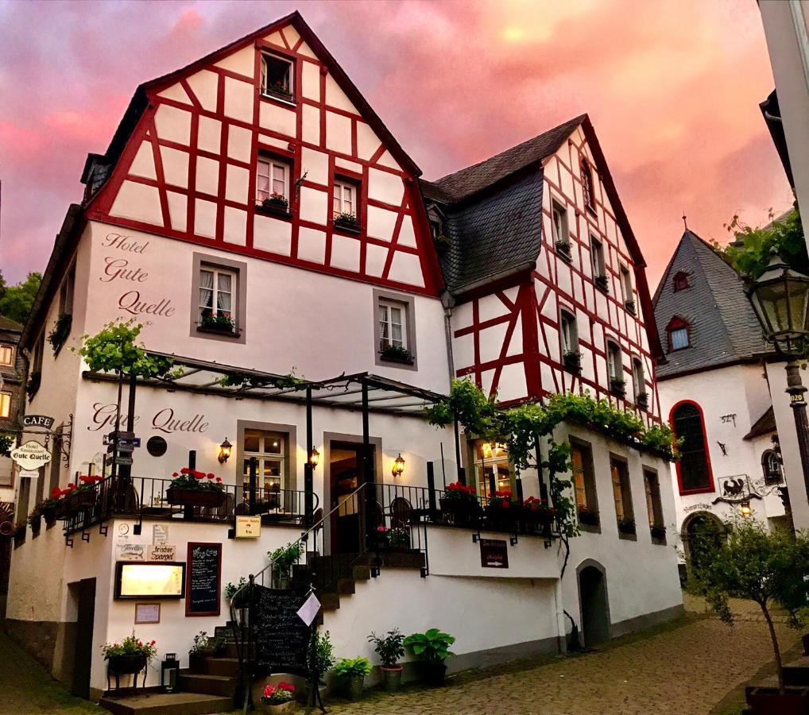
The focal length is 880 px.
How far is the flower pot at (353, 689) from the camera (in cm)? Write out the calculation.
Edge pixels: (354, 675), (354, 700)
Physical size ≈ 32.0 cm
Size in the image = 700 - 675 = 25 px
Distance = focal length * physical size / size in the image = 880 * 32.0 / 25 = 1126.4 cm
